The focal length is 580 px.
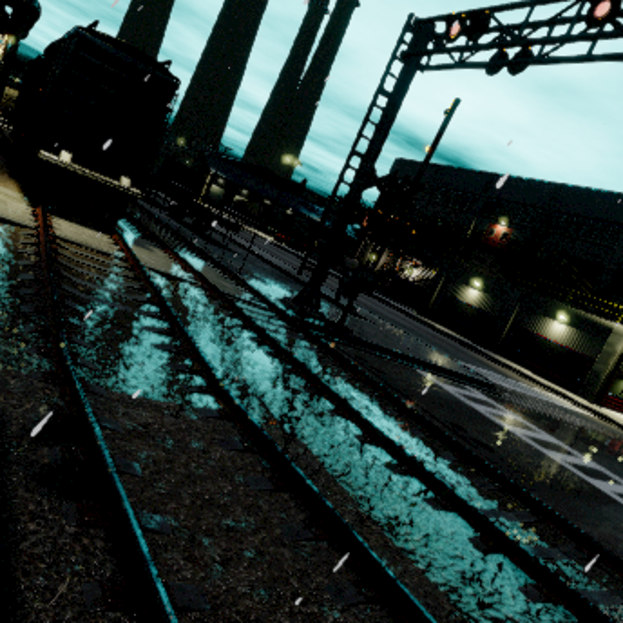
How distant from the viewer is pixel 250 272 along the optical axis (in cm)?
2851

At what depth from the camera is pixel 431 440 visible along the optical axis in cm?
1024

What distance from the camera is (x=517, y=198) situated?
179ft

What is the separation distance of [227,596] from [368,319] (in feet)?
73.1

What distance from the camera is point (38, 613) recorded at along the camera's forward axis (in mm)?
3063

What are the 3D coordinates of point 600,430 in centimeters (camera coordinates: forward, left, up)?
(2531, -1255, -523)

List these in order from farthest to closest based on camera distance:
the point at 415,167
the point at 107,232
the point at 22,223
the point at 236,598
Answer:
the point at 415,167 > the point at 107,232 > the point at 22,223 > the point at 236,598

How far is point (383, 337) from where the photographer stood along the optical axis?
70.6ft

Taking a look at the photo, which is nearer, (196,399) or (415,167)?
(196,399)

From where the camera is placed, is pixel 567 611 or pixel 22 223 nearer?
pixel 567 611

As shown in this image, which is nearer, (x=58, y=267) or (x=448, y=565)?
(x=448, y=565)

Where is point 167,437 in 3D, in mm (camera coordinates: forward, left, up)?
(5942, 1507, -1325)

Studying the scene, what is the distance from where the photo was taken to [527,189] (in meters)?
54.0

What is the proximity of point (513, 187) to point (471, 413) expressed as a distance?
44623 millimetres

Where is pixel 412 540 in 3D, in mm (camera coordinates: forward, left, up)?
(6095, -1070, -2463)

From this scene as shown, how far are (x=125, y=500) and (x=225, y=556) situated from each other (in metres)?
0.89

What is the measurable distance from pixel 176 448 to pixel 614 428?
28706mm

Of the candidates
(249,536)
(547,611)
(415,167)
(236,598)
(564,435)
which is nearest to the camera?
(236,598)

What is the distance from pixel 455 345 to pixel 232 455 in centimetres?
3255

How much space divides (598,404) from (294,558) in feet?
116

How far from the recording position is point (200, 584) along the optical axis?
3858 millimetres

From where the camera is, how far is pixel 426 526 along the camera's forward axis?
6.52m

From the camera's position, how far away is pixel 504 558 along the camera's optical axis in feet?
21.3
